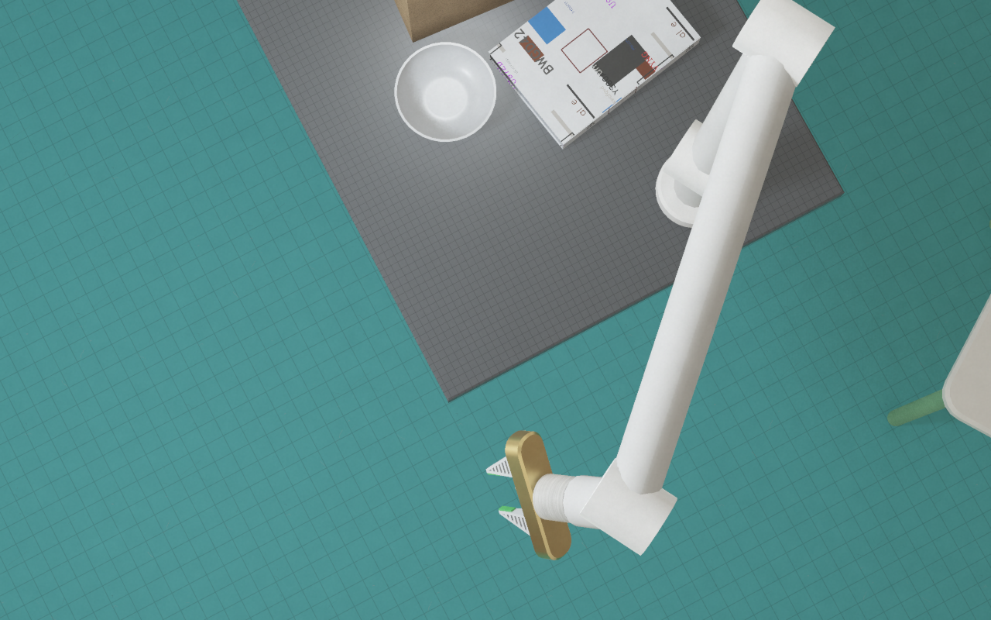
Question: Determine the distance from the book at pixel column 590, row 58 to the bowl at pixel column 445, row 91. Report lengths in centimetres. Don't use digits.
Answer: nineteen centimetres

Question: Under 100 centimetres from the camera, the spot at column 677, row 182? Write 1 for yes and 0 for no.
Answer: 0

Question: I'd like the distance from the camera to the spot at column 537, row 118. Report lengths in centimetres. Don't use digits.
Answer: two hundred sixty-two centimetres

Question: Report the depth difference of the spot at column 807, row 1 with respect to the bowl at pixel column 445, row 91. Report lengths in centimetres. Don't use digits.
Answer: ninety-seven centimetres

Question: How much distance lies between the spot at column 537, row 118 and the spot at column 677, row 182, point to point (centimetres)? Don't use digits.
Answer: twenty-one centimetres

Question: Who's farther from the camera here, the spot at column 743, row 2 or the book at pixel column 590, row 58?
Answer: the spot at column 743, row 2

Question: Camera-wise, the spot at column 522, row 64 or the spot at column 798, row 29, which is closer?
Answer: the spot at column 798, row 29

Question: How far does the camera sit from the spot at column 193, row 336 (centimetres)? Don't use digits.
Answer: three hundred fifty centimetres

